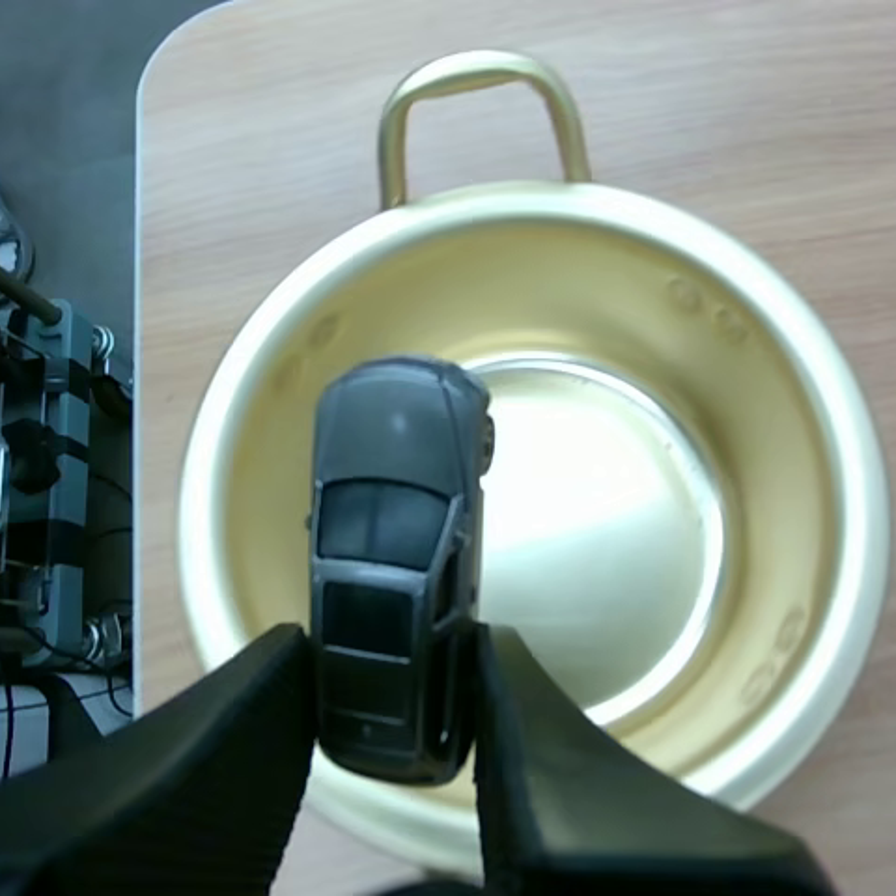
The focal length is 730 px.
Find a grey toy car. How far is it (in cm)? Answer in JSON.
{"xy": [392, 523], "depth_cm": 10.2}
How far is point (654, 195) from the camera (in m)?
0.267
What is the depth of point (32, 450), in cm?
81.6
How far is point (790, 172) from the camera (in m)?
0.264
